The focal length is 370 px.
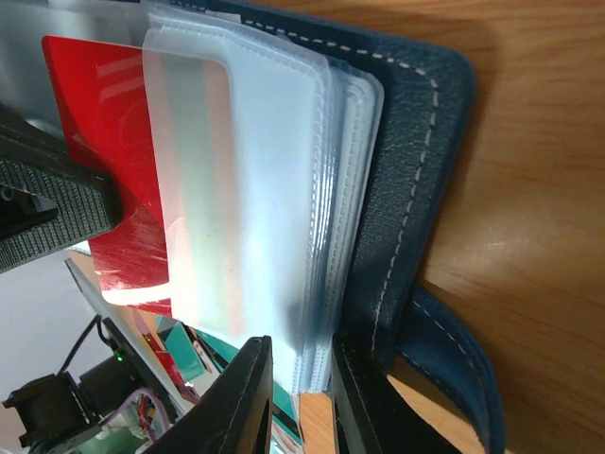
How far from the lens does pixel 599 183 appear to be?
4.3cm

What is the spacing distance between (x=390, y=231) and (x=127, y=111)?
7.2 cm

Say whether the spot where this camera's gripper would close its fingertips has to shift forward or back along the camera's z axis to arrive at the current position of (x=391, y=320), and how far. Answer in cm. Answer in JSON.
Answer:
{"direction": "back", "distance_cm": 1.8}

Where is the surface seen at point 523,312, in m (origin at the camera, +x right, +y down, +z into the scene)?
(0.035, 0.014, 0.058)

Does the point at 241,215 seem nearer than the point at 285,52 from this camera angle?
No

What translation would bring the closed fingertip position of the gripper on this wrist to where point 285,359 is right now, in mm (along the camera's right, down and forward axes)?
(-4, 3, 7)

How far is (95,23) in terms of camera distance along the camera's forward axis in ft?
0.312

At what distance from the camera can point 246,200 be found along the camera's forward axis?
0.286 ft

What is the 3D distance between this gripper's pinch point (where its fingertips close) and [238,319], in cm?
2.5

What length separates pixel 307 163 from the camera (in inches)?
2.74

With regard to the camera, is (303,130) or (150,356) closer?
(303,130)

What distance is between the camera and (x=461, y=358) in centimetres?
6.9

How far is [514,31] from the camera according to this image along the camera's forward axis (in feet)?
0.140

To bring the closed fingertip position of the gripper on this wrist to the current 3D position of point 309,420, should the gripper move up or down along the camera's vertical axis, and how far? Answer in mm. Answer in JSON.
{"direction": "down", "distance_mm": 43}

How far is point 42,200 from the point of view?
0.353ft

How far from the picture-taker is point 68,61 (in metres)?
0.090

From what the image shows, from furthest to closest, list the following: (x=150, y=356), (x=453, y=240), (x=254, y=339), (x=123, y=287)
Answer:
(x=150, y=356) > (x=123, y=287) > (x=254, y=339) > (x=453, y=240)

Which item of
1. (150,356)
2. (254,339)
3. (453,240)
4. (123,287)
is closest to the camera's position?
(453,240)

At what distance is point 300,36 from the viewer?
0.064m

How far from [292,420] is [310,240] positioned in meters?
0.111

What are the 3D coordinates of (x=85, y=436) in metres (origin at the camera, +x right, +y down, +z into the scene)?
(-0.255, 0.253, 0.438)

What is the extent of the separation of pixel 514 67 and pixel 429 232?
0.028m

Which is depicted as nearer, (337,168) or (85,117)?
(337,168)

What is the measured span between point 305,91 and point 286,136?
10 mm

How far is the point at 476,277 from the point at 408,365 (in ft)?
0.110

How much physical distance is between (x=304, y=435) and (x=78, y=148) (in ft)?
0.455

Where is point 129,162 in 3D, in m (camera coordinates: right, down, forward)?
(-0.046, -0.017, 0.101)
